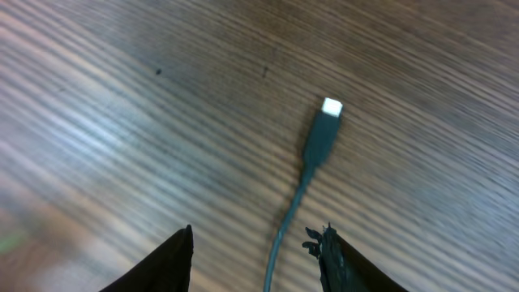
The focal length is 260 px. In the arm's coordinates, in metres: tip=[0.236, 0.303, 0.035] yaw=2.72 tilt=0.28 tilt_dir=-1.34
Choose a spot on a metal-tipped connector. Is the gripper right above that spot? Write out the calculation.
Metal-tipped connector: pixel (330, 106)
Spot straight below the gripper: (271, 193)
Gap right in the image ≈ 0.027 m
Gap up in the image ≈ 0.046 m
Image right, in the arm's axes = (cos(yaw), sin(yaw)) = (cos(2.72), sin(2.72)) = (-0.912, 0.409)
Image up, in the arm's axes = (-sin(yaw), cos(yaw)) = (-0.409, -0.912)
Move = gap right × image right + gap up × image up = 0.027 × (-0.912, 0.409) + 0.046 × (-0.409, -0.912) = (-0.043, -0.031) m
Goal = tip + move = (0.236, 0.303) + (-0.043, -0.031) = (0.193, 0.272) m
Distance to move = √((-0.043)² + (-0.031)²) = 0.053 m
Lined up (within 0.02 m)? 0.053 ≥ 0.02, so no
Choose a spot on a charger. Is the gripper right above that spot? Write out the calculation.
Charger: pixel (319, 148)
Spot straight below the gripper: (271, 193)
Gap right in the image ≈ 0.023 m
Gap up in the image ≈ 0.027 m
Image right, in the arm's axes = (cos(yaw), sin(yaw)) = (cos(2.72), sin(2.72)) = (-0.912, 0.409)
Image up, in the arm's axes = (-sin(yaw), cos(yaw)) = (-0.409, -0.912)
Move = gap right × image right + gap up × image up = 0.023 × (-0.912, 0.409) + 0.027 × (-0.409, -0.912) = (-0.032, -0.015) m
Goal = tip + move = (0.236, 0.303) + (-0.032, -0.015) = (0.204, 0.288) m
Distance to move = √((-0.032)² + (-0.015)²) = 0.035 m
Lined up (within 0.02 m)? 0.035 ≥ 0.02, so no
